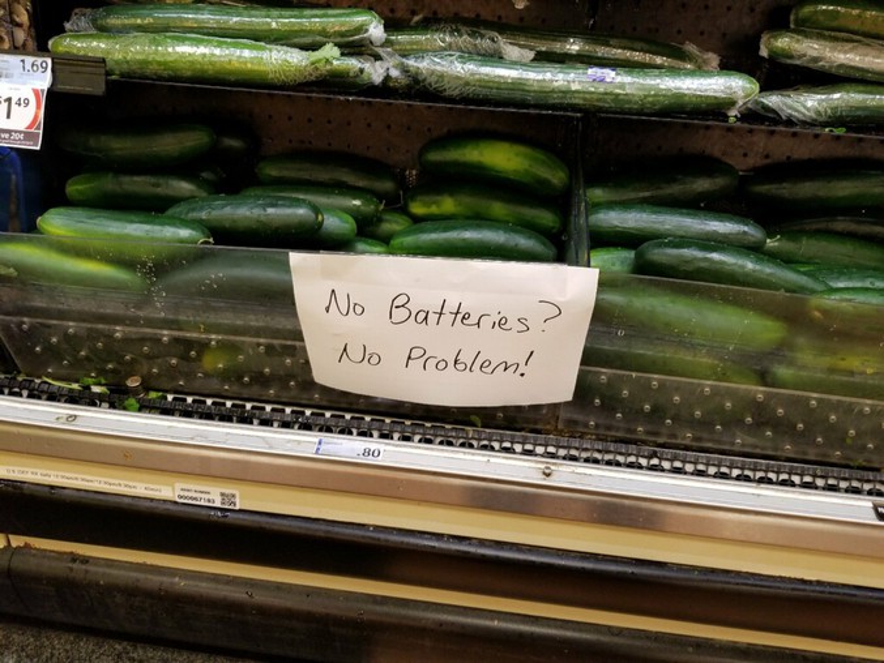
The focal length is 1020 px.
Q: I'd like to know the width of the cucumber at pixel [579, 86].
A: It's about 45 millimetres across.
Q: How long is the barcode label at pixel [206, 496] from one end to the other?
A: About 60 millimetres.
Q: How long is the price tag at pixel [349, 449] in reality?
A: Roughly 62 millimetres at its longest.
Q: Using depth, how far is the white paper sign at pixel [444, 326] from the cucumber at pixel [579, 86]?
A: Around 304 millimetres.
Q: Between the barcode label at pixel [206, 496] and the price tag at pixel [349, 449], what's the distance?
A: Best guess: 149 millimetres.
